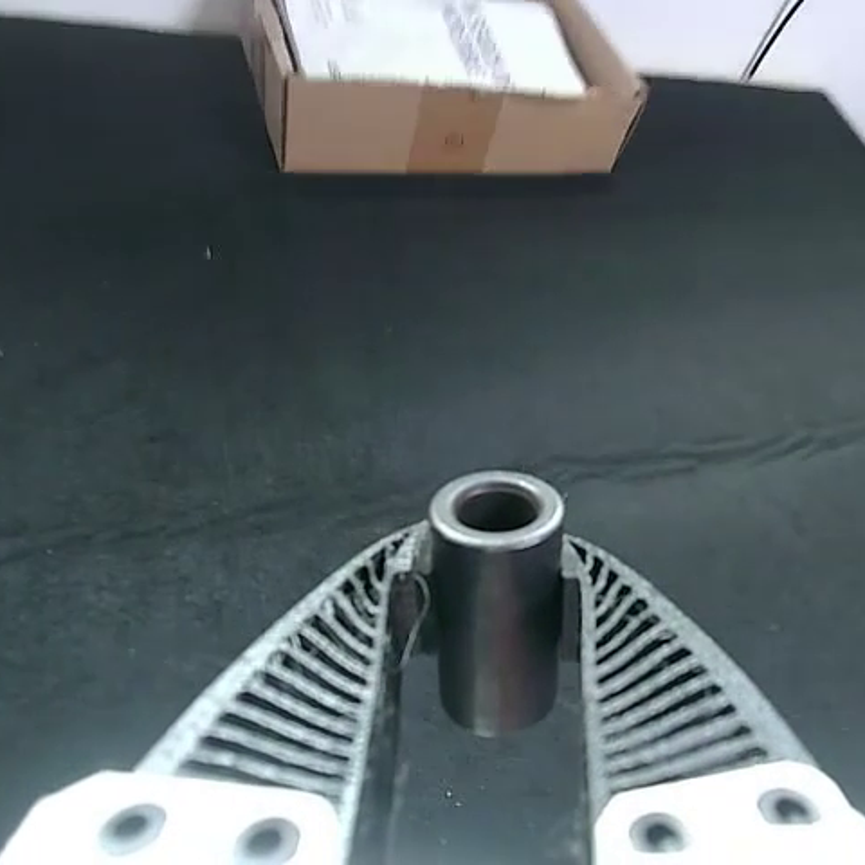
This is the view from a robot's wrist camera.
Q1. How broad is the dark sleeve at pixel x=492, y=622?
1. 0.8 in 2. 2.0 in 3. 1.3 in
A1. 1.

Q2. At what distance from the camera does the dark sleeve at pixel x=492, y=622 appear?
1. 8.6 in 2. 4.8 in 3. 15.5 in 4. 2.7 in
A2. 2.

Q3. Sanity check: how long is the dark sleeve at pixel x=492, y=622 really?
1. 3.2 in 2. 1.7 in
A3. 2.

